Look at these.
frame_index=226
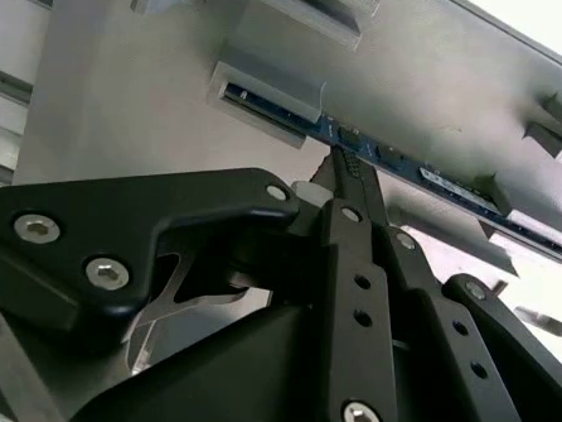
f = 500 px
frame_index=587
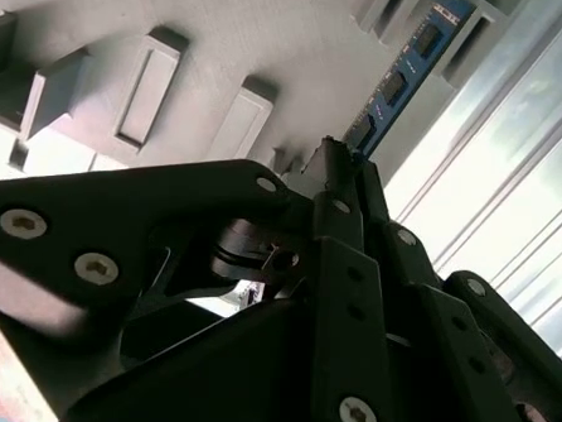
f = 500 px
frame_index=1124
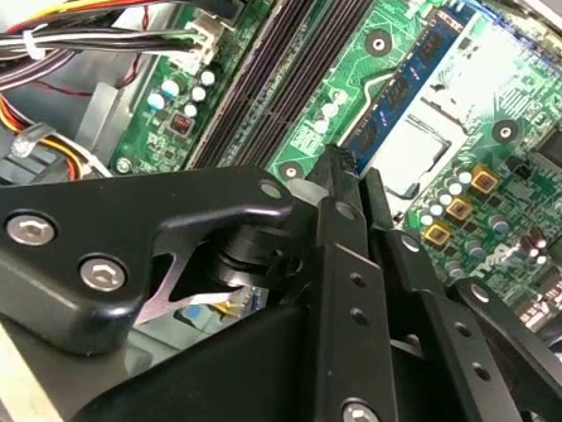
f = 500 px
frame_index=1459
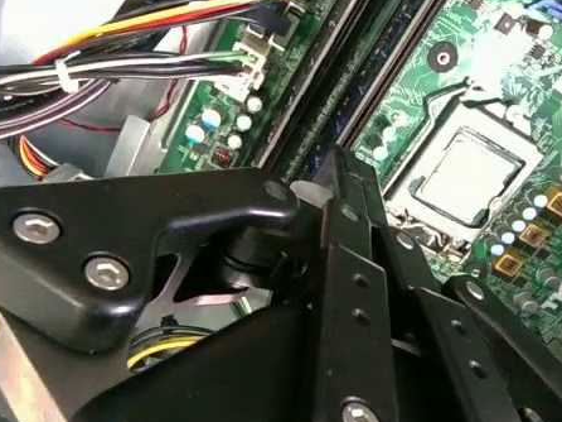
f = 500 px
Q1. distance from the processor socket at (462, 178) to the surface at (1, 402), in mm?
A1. ~184 mm

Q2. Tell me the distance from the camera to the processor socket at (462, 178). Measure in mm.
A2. ~212 mm

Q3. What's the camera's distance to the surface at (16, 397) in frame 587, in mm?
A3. ~73 mm

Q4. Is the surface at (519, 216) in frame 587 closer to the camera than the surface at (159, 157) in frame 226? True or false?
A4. false

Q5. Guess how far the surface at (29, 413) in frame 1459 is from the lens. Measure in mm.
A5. ~72 mm

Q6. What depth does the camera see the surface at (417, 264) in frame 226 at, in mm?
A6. ~119 mm

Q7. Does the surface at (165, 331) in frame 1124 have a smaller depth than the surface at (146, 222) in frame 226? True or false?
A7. false

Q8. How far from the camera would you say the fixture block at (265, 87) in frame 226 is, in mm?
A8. ~154 mm

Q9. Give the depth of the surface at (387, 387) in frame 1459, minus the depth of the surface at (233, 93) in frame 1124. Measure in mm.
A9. -155 mm

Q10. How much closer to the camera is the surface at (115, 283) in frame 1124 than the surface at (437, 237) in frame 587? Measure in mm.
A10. 210 mm

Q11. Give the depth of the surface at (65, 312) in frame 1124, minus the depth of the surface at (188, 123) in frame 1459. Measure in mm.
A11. -142 mm

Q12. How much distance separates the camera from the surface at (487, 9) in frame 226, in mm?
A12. ~163 mm

